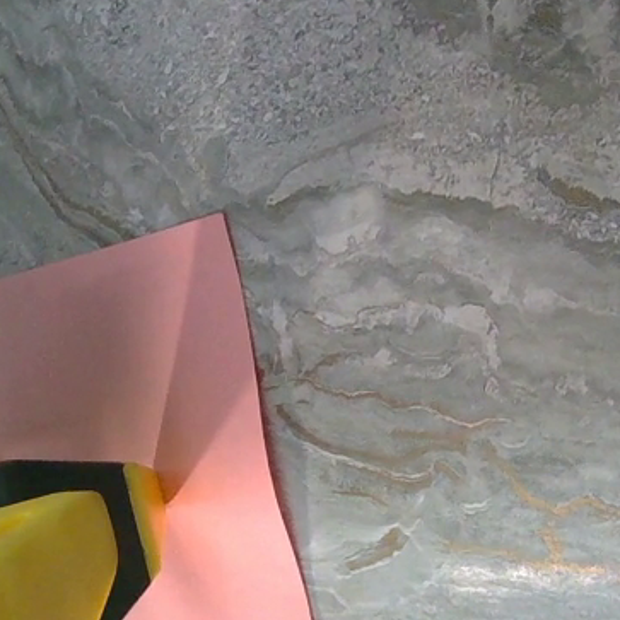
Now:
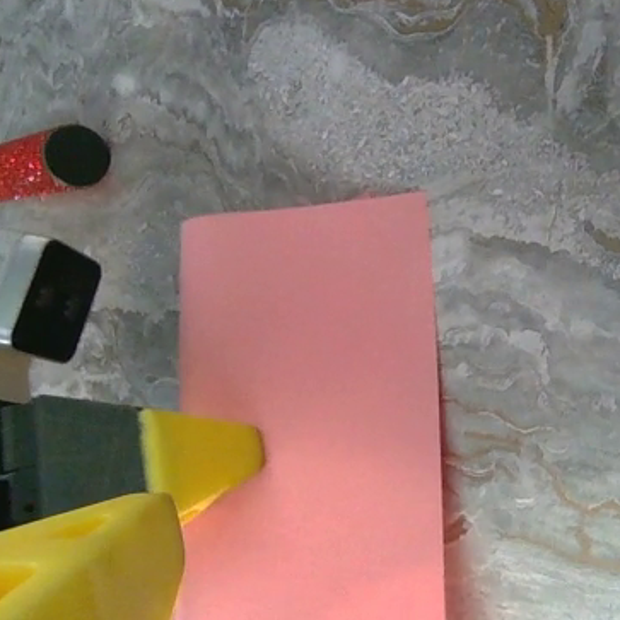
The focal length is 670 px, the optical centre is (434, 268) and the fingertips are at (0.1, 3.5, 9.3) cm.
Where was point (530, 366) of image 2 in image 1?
[473, 348]
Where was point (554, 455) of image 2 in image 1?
[510, 450]
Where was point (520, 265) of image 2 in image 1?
[453, 226]
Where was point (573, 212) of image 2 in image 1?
[521, 158]
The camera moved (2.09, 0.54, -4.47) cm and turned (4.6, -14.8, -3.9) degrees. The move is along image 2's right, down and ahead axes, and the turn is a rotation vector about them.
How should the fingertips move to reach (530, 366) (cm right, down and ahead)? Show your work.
In image 1: (473, 348)
Lens distortion: small
Without the rotation = (473, 348) rotated by (-4.6, 14.8, 3.9) degrees = (647, 418)
Parallax in x = 647 − 530 = 117 px
Pixels from centre = 647 − 434 = 213 px
Depth = (focal length × move right − pixels from centre × move ahead) / parallax = (670 × 2.09 − 213 × (-4.47)) / 117 = (1400.3 − (-952.11)) / 117 = 2352.41 / 117 = 20.1 cm
Right of the camera = (x − centre x) × depth / focal length = (530 − 434) × 20.1 / 670 = 2.9 cm
Down from the camera = (y − centre y) × depth / focal length = (366 − 268) × 20.1 / 670 = 2.9 cm
Offset = (right, down, depth) − fingertips = (2.9, 2.9, 20.1) − (0.1, 3.5, 9.3) = (2.8, -0.6, 10.8) cm
Would closing now pinch that exact spot? no
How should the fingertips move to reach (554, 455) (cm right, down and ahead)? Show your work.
In image 1: (510, 450)
Lens distortion: small
Without the rotation = (510, 450) rotated by (-4.6, 14.8, 3.9) degrees = (683, 535)
Parallax in x = 683 − 554 = 129 px
Pixels from centre = 683 − 434 = 249 px
Depth = (focal length × move right − pixels from centre × move ahead) / parallax = (670 × 2.09 − 249 × (-4.47)) / 129 = (1400.3 − (-1113.03)) / 129 = 2513.33 / 129 = 19.5 cm
Right of the camera = (x − centre x) × depth / focal length = (554 − 434) × 19.5 / 670 = 3.5 cm
Down from the camera = (y − centre y) × depth / focal length = (455 − 268) × 19.5 / 670 = 5.4 cm
Offset = (right, down, depth) − fingertips = (3.5, 5.4, 19.5) − (0.1, 3.5, 9.3) = (3.4, 1.9, 10.2) cm
Would closing now pinch that exact spot? no
